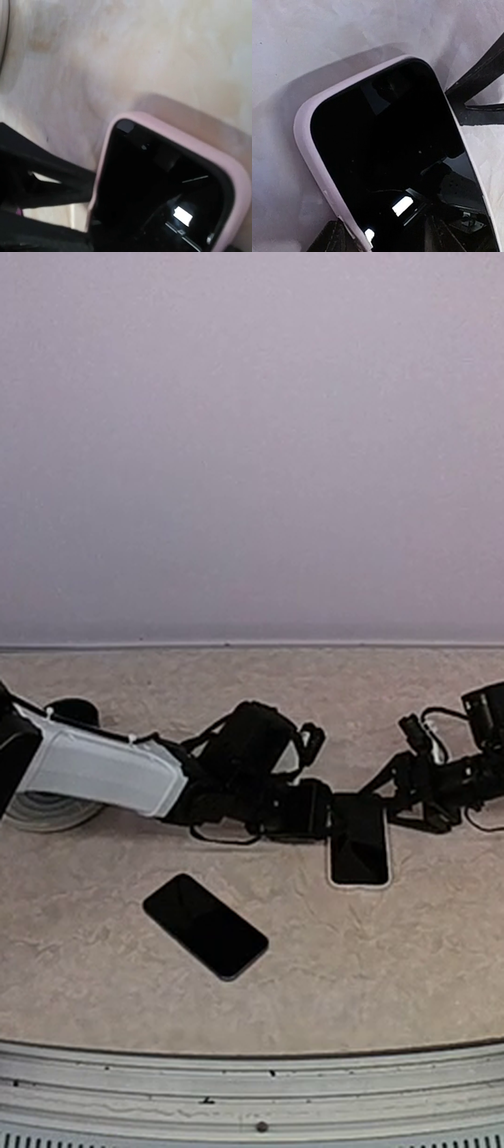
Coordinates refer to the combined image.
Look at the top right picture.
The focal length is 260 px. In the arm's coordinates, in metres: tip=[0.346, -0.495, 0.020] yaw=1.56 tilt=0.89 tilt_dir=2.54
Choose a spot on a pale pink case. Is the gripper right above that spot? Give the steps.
Pale pink case: at (308, 146)
Spot straight below the gripper: (381, 229)
Gap right in the image ~ -0.030 m
Gap up in the image ~ 0.033 m
Image right, in the arm's axes = (cos(yaw), sin(yaw)) = (cos(1.56), sin(1.56)) = (0.011, 1.000)
Image up, in the arm's axes = (-sin(yaw), cos(yaw)) = (-1.000, 0.011)
Move = gap right * image right + gap up * image up = -0.030 * (0.011, 1.000) + 0.033 * (-1.000, 0.011) = (-0.033, -0.030) m
New position = tip + move = (0.346, -0.495) + (-0.033, -0.030) = (0.313, -0.525) m
Distance to move = sqrt((-0.033)**2 + (-0.030)**2) = 0.045 m
Lined up (within 0.02 m)? 0.045 >= 0.02, so no
